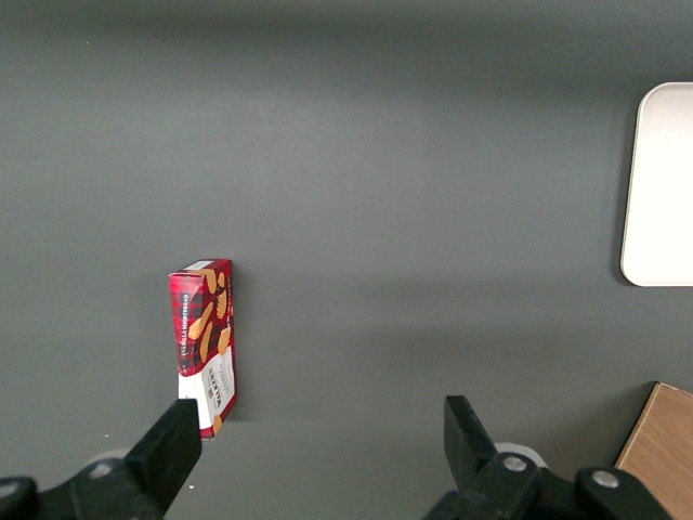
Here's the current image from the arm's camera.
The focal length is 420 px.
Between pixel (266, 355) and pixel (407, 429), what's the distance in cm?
22.0 centimetres
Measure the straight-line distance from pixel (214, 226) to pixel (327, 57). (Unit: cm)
25.0 centimetres
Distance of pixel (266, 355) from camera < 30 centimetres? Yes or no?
No
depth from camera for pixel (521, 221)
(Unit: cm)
53.9 centimetres
